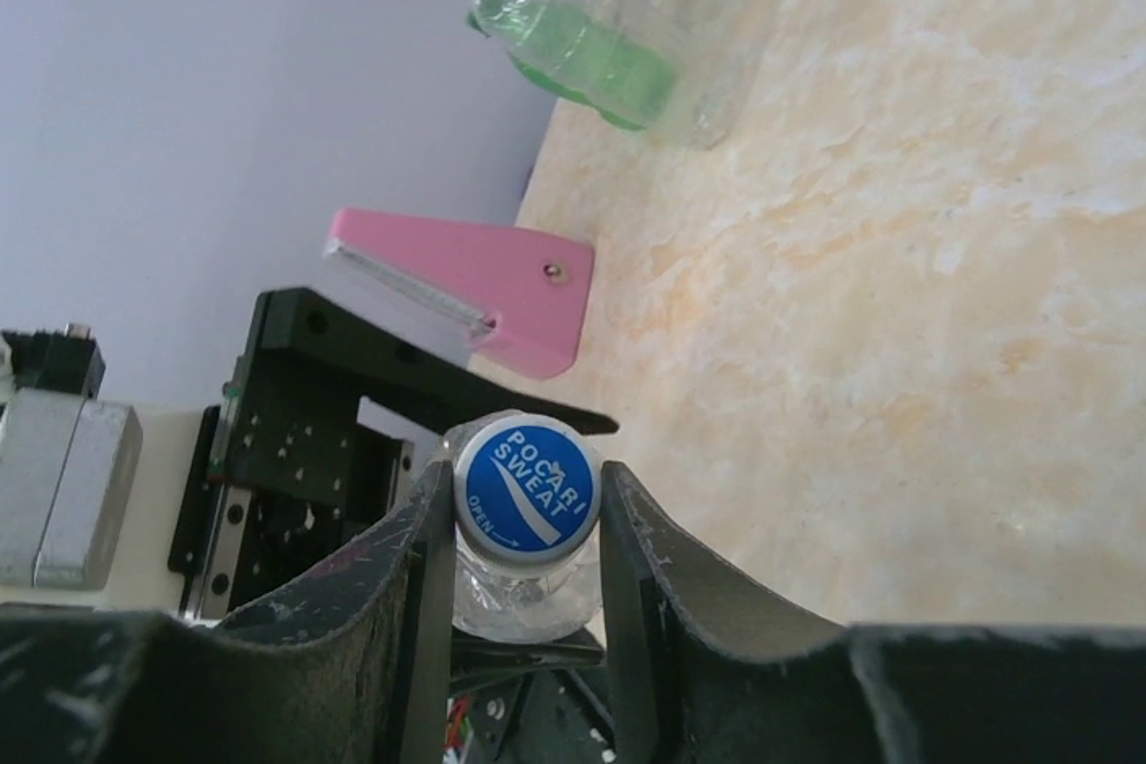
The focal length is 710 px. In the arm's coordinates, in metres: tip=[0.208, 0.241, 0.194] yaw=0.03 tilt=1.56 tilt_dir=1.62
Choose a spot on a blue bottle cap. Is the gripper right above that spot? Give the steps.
Blue bottle cap: at (525, 470)
Spot straight below the gripper: (1027, 630)
Error right in the picture ≈ 0.013 m (measured parallel to the ground, though from here the point appears left of the landing spot)
Error up in the picture ≈ -0.007 m (measured parallel to the ground, though from here the point appears above the landing spot)
Picture right, in the arm's axes = (cos(yaw), sin(yaw)) = (cos(0.03), sin(0.03)) = (1.000, 0.030)
Picture up, in the arm's axes = (-sin(yaw), cos(yaw)) = (-0.030, 1.000)
Move = error right · picture right + error up · picture up = 0.013 · (1.000, 0.030) + (-0.007) · (-0.030, 1.000) = (0.013, -0.007) m
Goal = tip + move = (0.208, 0.241) + (0.013, -0.007) = (0.221, 0.234) m
Distance to move = √(0.013² + (-0.007)²) = 0.015 m
Lined up (within 0.02 m)? 0.015 < 0.02, so yes
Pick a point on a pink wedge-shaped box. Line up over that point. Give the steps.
Pink wedge-shaped box: at (493, 269)
Spot straight below the gripper: (1027, 630)
Error right in the picture ≈ -0.225 m
Error up in the picture ≈ 0.329 m
Picture right, in the arm's axes = (cos(yaw), sin(yaw)) = (cos(0.03), sin(0.03)) = (1.000, 0.030)
Picture up, in the arm's axes = (-sin(yaw), cos(yaw)) = (-0.030, 1.000)
Move = error right · picture right + error up · picture up = -0.225 · (1.000, 0.030) + 0.329 · (-0.030, 1.000) = (-0.235, 0.322) m
Goal = tip + move = (0.208, 0.241) + (-0.235, 0.322) = (-0.027, 0.563) m
Distance to move = √((-0.235)² + 0.322²) = 0.399 m
Lined up already (within 0.02 m)? 0.399 ≥ 0.02, so no
